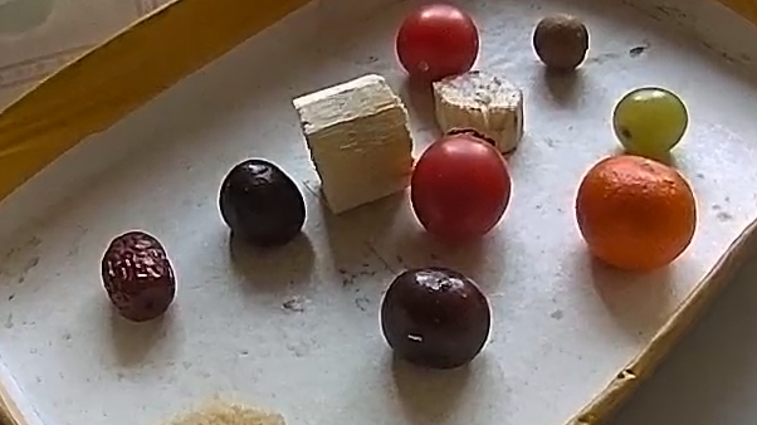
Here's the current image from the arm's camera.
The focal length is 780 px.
Which direction, as seen by the camera, would carry the green grape @ [652, 120] away from the dark fruit @ [435, 312] rather than toward it: left or right?
Answer: right
Someone faces the lens and wants the dark fruit @ [435, 312]. Starting from the green grape @ [652, 120], which way should they reach, their left or right?
Answer: right
After spinning the image half a turn, is the tangerine @ [638, 210] on the left-hand side?
Answer: yes
To get the tangerine @ [638, 210] out of the picture by the longest sideways route, do I slide it right or left?
Answer: left
